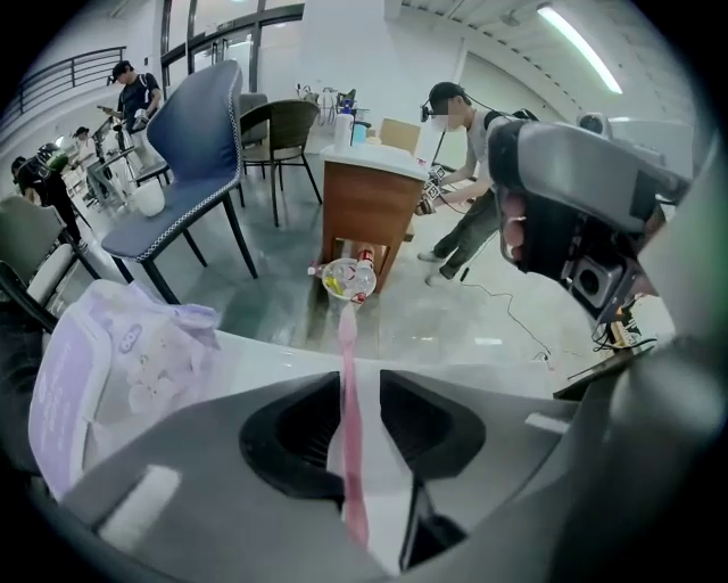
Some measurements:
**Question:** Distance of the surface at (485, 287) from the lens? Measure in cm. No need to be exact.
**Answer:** 139 centimetres

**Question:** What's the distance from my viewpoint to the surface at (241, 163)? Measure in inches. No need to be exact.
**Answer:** 16 inches

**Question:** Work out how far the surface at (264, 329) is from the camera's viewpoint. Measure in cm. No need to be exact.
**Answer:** 62 centimetres

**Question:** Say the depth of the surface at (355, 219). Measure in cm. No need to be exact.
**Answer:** 75 centimetres

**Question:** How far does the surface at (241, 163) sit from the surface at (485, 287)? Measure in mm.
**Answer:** 1876 millimetres

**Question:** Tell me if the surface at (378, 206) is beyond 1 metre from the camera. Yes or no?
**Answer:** no

